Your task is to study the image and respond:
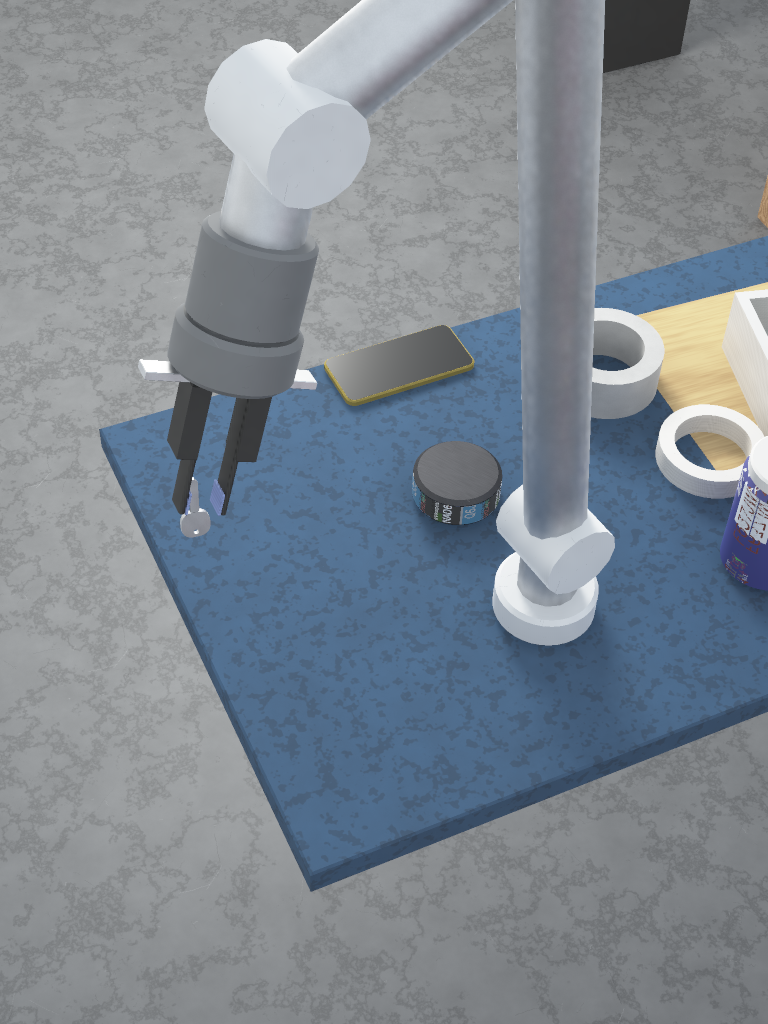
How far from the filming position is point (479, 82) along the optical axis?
11.106 ft

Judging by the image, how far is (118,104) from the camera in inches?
129.74

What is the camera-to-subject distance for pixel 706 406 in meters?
1.60

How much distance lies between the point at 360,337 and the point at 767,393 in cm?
133.7

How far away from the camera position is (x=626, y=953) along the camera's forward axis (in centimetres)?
206.9

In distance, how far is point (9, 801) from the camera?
2194 mm

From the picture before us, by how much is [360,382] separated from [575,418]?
447mm

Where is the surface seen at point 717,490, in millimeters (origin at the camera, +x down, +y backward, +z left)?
(-21, -1546, -322)

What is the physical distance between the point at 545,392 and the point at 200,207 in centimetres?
199.4

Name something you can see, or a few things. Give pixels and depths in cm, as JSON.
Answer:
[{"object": "key", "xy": [195, 516], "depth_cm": 109.5}, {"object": "phone", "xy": [398, 365], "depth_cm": 165.6}]

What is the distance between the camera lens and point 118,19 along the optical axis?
3.51m

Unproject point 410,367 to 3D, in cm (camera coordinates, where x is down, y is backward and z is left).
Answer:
(-14.9, -165.4, -2.7)

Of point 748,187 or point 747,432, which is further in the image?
point 748,187

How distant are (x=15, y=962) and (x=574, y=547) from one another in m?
1.09

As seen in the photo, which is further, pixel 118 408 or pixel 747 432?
pixel 118 408

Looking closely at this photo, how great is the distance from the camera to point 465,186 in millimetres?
3144

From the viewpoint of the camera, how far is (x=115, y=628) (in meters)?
2.40
